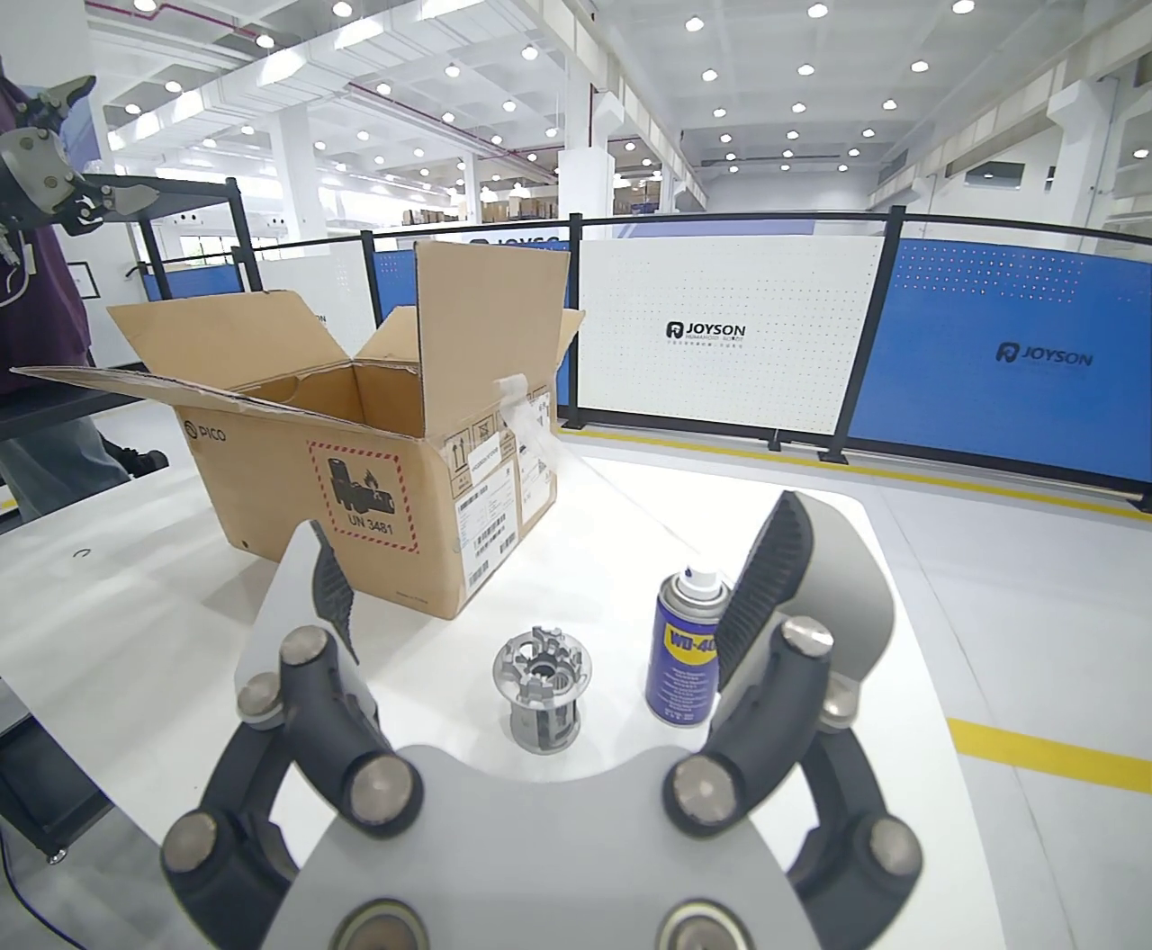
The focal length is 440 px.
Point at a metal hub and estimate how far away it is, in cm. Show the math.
Location: (542, 671)
Edges: (530, 631), (567, 745)
Apparent size = sqrt((567 - 530)^2 + (745 - 631)^2) = 120 px
True size ≈ 7.0 cm
Distance from the camera = focal length * true size / apparent size = 440 * 7.0 / 120 = 25.7 cm
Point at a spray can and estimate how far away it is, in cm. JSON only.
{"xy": [694, 598], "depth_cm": 23.4}
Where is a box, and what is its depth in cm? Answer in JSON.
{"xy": [393, 446], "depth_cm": 30.0}
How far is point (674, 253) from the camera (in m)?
2.177
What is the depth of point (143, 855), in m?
0.698
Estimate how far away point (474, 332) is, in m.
0.313
